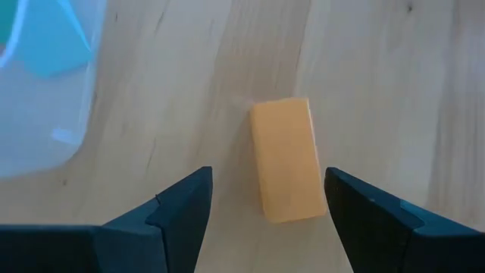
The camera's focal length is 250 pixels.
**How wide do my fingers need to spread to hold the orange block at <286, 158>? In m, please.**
about 0.033 m

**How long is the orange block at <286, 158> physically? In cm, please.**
about 6.4 cm

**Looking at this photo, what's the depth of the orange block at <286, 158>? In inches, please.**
about 5.2 in

